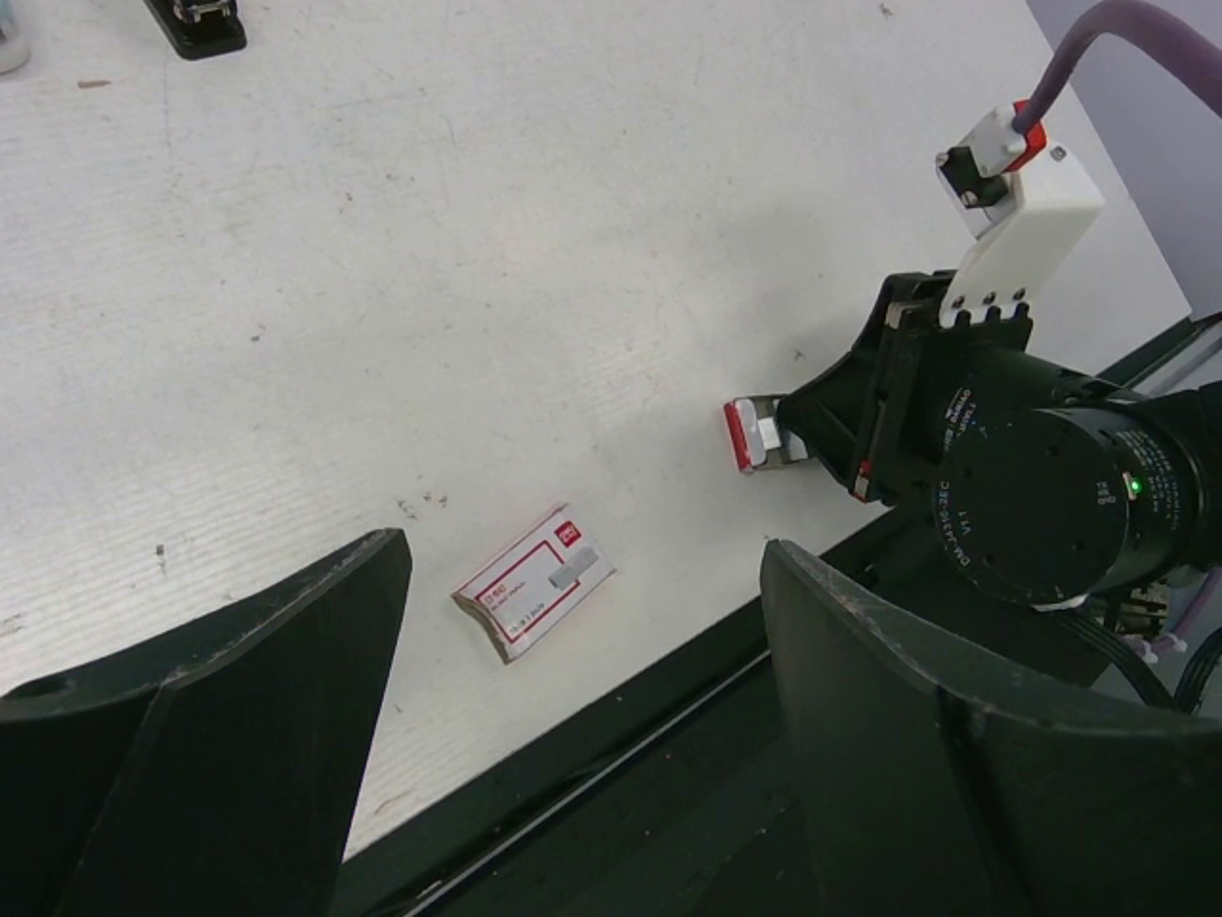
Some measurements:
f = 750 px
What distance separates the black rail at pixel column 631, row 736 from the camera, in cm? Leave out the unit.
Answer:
35.5
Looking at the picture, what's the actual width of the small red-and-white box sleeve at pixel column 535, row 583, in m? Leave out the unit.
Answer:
0.040
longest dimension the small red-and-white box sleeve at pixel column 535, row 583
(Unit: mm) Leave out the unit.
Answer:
63
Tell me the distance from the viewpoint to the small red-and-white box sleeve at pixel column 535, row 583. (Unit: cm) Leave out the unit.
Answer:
33.8
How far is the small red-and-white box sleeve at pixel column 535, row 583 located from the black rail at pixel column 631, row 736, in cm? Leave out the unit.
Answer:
8.8
